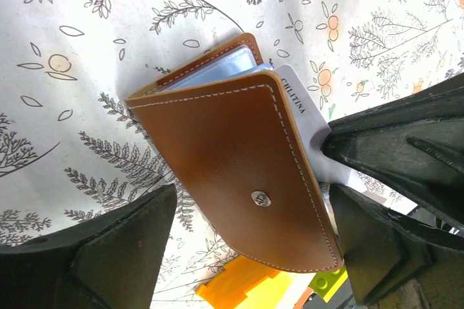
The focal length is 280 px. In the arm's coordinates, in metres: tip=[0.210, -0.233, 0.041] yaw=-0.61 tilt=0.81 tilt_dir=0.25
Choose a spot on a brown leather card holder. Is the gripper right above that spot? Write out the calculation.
Brown leather card holder: at (219, 125)
Going straight down, the gripper lands at: (255, 192)
Offset right in the image ≈ -0.030 m
Offset up in the image ≈ 0.043 m
Image right, in the arm's axes = (cos(yaw), sin(yaw)) = (cos(-0.61), sin(-0.61)) = (0.820, -0.573)
Image up, in the arm's axes = (-sin(yaw), cos(yaw)) = (0.573, 0.820)
Move = offset right × image right + offset up × image up = -0.030 × (0.820, -0.573) + 0.043 × (0.573, 0.820) = (0.000, 0.052) m
New position = tip + move = (0.210, -0.233) + (0.000, 0.052) = (0.210, -0.181) m
Distance to move = √(0.000² + 0.052²) = 0.052 m
Lined up (within 0.02 m)? 0.052 ≥ 0.02, so no
